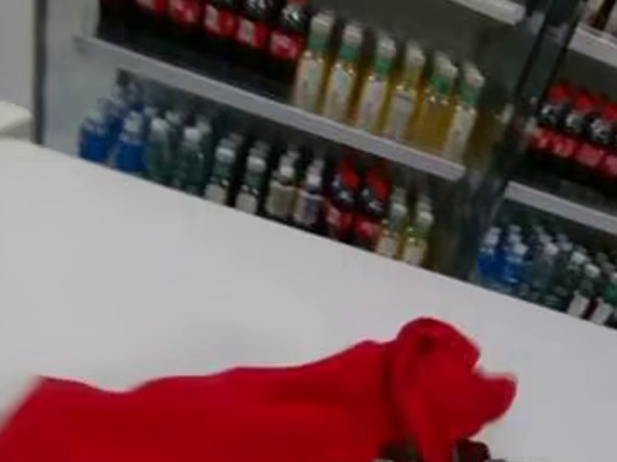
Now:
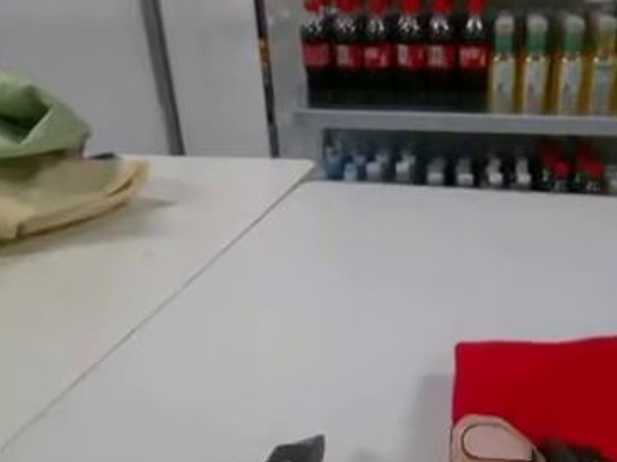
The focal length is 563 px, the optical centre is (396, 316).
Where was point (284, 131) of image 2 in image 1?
[58, 52]
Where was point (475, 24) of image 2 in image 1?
[291, 13]
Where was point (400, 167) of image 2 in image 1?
[190, 132]
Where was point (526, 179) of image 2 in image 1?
[316, 180]
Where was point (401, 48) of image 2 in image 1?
[211, 10]
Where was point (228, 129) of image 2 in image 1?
[6, 24]
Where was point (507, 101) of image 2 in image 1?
[310, 99]
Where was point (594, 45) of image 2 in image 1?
[401, 73]
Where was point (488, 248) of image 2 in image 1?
[162, 267]
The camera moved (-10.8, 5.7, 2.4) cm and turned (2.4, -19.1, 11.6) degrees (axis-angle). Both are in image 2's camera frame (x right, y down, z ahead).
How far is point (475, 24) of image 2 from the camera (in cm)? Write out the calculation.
Same point in image 1: (291, 13)
Lens distortion: small
With the camera's turn undone = (291, 13) rotated by (-2.4, 19.1, -11.6) degrees = (425, 56)
Shift in x = 425 - 475 = -50 px
Pixels from centre = 425 - 396 = 29 px
Depth = (focal length * move right - pixels from centre * move ahead) / shift = (563 * (-10.8) - 29 * 2.4) / (-50) = (-6080.4 - 69.6) / (-50) = -6150 / (-50) = 123.0 cm
